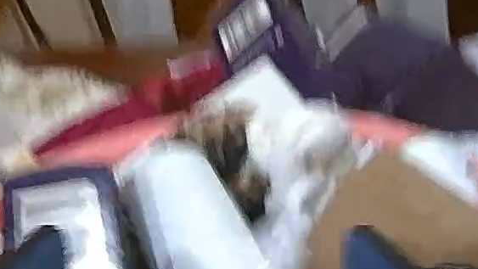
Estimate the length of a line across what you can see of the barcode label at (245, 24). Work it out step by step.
Physical size ~ 4.4 cm
Endpoints: (223, 46), (268, 3)
Size in the image = sqrt((268 - 223)**2 + (46 - 3)**2) = 62 px
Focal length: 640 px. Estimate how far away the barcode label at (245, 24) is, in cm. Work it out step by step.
Distance = focal length * physical size / size in the image = 640 * 4.4 / 62 = 45.4 cm
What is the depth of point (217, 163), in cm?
25.9
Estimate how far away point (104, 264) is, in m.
0.19
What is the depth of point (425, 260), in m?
0.19
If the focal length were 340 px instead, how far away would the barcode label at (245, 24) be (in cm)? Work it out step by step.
Distance = focal length * physical size / size in the image = 340 * 4.4 / 62 = 24.1 cm
